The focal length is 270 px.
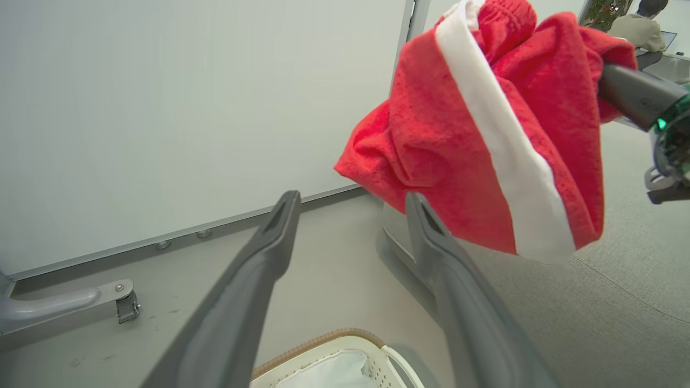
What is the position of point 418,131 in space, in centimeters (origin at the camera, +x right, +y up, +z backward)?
(4.2, 3.1, -15.3)

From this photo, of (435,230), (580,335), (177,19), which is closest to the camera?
(435,230)

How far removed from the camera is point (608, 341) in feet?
1.09

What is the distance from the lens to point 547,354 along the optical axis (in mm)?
388

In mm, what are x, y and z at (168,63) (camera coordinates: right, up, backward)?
(-322, 221, -465)

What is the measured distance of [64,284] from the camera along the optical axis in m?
0.56

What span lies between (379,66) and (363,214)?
0.47 m

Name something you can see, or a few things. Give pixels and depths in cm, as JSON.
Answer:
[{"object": "held garment", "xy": [484, 134], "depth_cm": 14.0}]

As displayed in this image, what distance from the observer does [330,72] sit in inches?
25.63

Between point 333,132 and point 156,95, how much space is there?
421mm

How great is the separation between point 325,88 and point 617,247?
639 mm

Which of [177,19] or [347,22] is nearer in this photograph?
[177,19]

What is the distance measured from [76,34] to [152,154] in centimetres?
23.0

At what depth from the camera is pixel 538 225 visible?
0.15 meters

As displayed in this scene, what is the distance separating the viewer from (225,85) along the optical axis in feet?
1.76

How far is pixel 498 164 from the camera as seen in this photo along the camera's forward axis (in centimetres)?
14.6

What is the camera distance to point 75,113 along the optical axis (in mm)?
425

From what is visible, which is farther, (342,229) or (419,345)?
(342,229)
